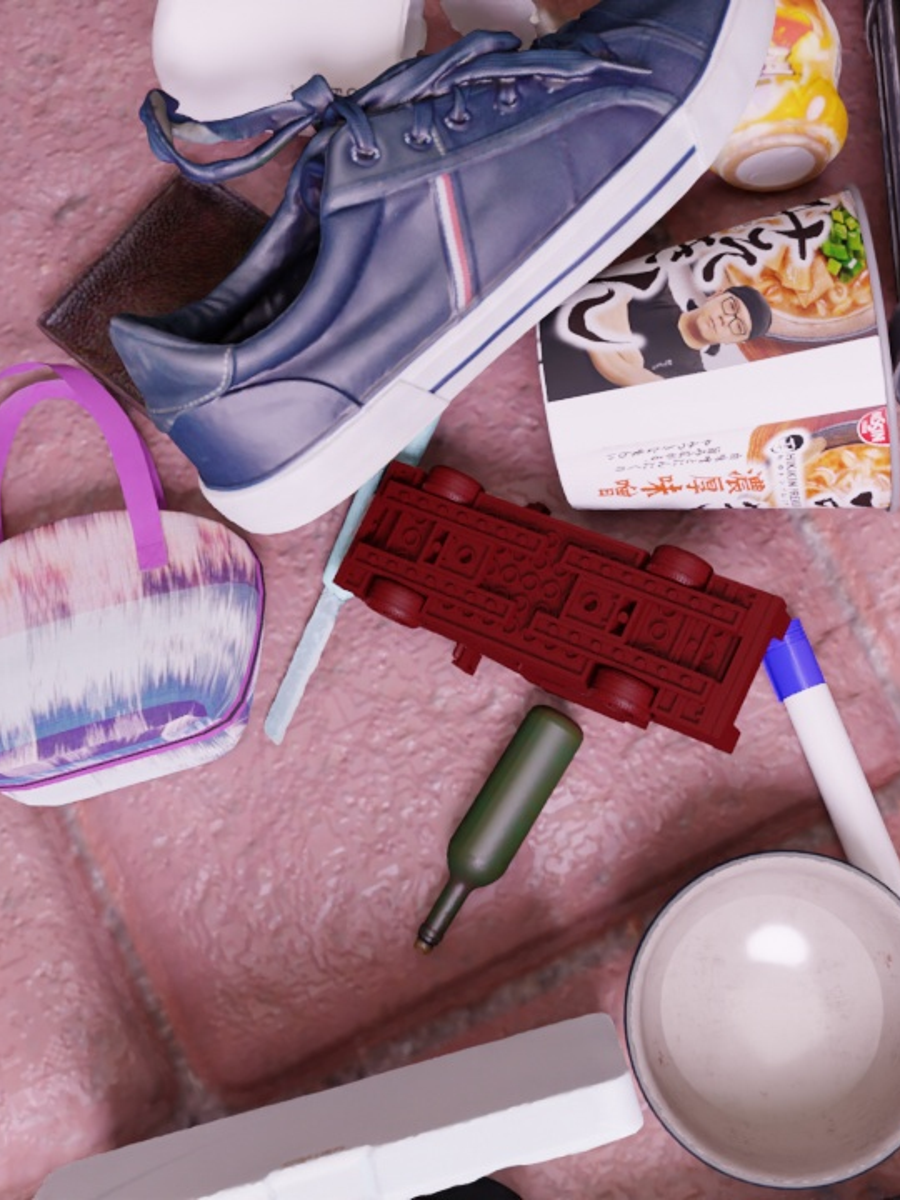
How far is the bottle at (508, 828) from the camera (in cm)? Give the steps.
Opposite edges: (563, 712), (421, 949)
Physical span across the view ≈ 10.7 cm
Span in pixels = √((563 - 421)² + (949 - 712)²) = 276 px
Focal length ≈ 1530 px
Distance from the camera = focal length · physical span / span in pixels = 1530 · 10.7 / 276 = 59.3 cm
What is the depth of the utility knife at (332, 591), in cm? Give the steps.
Opposite edges: (427, 425), (271, 740)
Physical span across the view ≈ 14.3 cm
Span in pixels = √((427 - 271)² + (740 - 425)²) = 352 px
Distance from the camera = focal length · physical span / span in pixels = 1530 · 14.3 / 352 = 62.2 cm
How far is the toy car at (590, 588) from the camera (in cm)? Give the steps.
Opposite edges: (355, 533), (756, 676)
Physical span across the view ≈ 16.3 cm
Span in pixels = √((756 - 355)² + (676 - 533)²) = 426 px
Distance from the camera = focal length · physical span / span in pixels = 1530 · 16.3 / 426 = 58.5 cm
